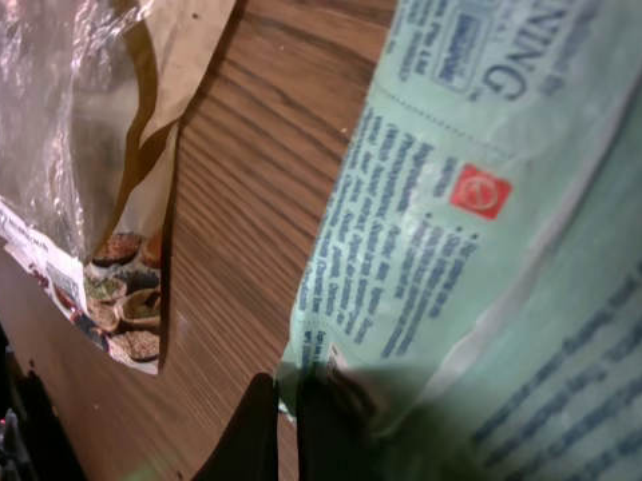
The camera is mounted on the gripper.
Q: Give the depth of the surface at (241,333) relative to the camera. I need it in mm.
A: The camera sees the surface at (241,333) at a depth of 135 millimetres.
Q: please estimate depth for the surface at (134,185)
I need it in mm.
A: The surface at (134,185) sits 130 millimetres from the camera.
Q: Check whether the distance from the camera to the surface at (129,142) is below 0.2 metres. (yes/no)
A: yes
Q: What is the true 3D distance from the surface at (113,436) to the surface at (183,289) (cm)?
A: The distance of the surface at (113,436) from the surface at (183,289) is about 16.4 centimetres.
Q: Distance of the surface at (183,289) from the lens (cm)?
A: The surface at (183,289) lies at roughly 15.5 centimetres from the camera.
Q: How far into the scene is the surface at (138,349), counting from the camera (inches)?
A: Looking through the camera, the surface at (138,349) is about 6.6 inches away.
